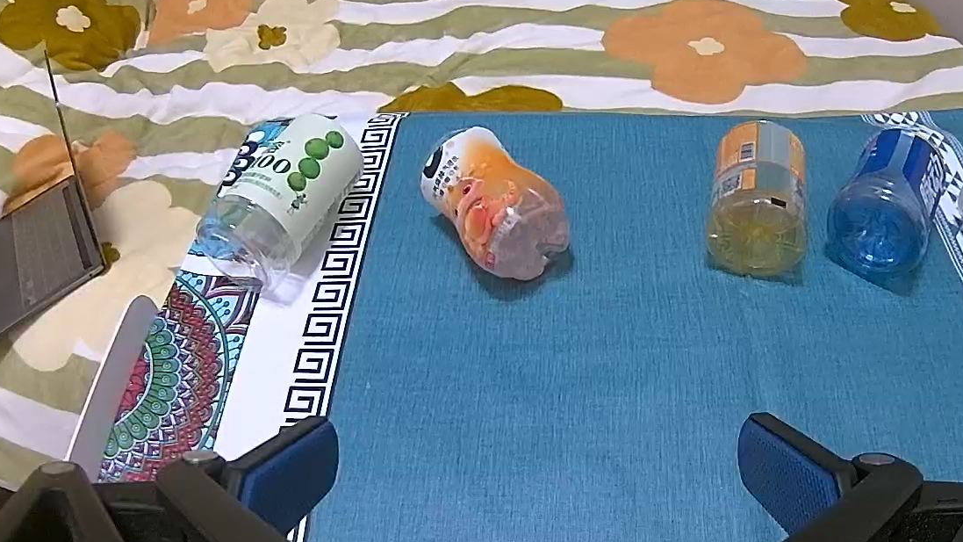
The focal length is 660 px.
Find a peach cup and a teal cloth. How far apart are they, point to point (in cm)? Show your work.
Peach cup: pixel (498, 213), depth ~ 34.3 cm
Teal cloth: pixel (550, 367), depth ~ 34.5 cm
Difference in the image plane ~ 8.5 cm
Depth difference = 34.5 - 34.3 = 0.2 cm
Total distance = sqrt(difference in the image plane**2 + depth difference**2) = sqrt(8.5**2 + 0.2**2) = 8.5 cm
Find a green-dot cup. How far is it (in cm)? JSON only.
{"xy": [283, 200], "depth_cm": 35.9}
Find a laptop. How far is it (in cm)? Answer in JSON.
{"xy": [32, 253], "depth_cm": 66.3}
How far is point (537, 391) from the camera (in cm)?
33.6
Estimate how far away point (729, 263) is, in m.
0.375
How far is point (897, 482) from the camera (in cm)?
8.6
